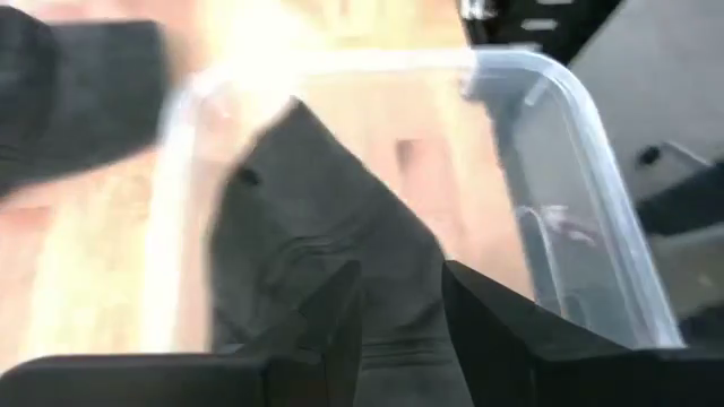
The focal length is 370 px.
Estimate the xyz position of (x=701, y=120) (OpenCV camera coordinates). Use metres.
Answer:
(1.213, -0.313, 1.304)

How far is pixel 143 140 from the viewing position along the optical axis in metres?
0.298

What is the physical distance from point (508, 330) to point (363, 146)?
0.258m

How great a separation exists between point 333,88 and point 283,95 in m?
0.045

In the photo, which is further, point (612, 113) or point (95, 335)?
point (612, 113)

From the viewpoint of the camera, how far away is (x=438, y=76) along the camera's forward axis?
34.2cm

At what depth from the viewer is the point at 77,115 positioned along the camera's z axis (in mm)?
272

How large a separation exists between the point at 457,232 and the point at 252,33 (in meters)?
0.267

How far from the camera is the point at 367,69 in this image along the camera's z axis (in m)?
0.341

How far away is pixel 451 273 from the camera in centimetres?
9.6

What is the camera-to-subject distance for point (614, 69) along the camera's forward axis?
138.0 cm

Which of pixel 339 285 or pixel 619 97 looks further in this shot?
pixel 619 97

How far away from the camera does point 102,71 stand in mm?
278

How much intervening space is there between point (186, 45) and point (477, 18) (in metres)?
0.288

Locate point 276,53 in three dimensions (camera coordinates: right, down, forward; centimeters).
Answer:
(-8.3, -14.4, 34.2)

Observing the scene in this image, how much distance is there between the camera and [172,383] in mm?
36

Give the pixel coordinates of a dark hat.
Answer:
(306,244)
